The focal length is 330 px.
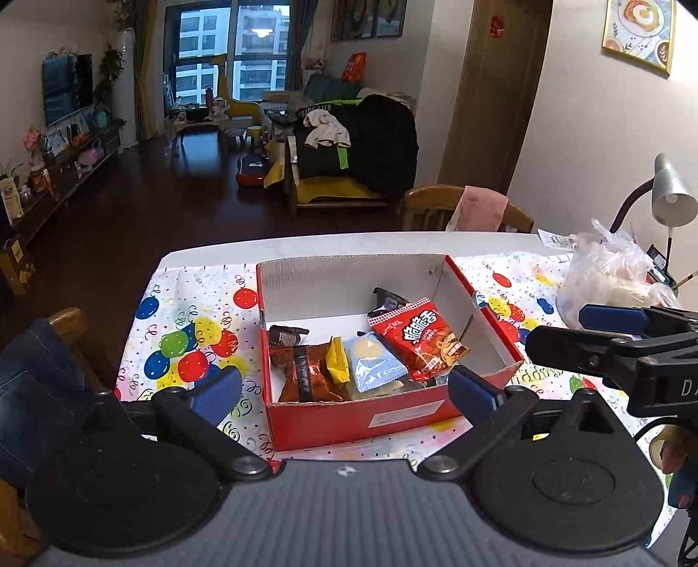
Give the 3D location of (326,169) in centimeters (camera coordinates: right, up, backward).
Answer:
(-11.6, 75.4, -193.8)

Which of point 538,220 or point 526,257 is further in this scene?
point 538,220

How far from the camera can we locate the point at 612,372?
0.099 metres

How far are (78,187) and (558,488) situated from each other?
3.861 meters

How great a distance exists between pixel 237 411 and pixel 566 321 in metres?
0.614

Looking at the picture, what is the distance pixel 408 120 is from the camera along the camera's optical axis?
1911mm

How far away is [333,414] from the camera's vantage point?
0.931 ft

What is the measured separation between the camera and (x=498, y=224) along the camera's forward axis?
3.171 feet

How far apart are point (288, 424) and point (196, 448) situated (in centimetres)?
23.7

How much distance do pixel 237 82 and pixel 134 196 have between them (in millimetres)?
2743

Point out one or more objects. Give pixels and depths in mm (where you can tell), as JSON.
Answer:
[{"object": "clear plastic bag", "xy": [611, 274]}, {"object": "balloon tablecloth", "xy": [196, 331], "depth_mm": 440}, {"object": "grey lamp", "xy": [672, 192]}, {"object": "red box", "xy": [349, 421], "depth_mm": 303}]

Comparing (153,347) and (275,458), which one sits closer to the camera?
(275,458)

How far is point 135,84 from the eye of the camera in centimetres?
312.1

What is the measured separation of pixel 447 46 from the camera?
1677 mm

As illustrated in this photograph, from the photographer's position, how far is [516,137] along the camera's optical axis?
235.5 centimetres

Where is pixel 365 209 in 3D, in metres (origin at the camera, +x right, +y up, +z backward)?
(0.151, 0.604, -2.386)

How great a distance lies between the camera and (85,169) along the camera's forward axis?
7.920 feet

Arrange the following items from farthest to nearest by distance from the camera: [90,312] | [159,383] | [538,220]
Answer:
[90,312] → [538,220] → [159,383]
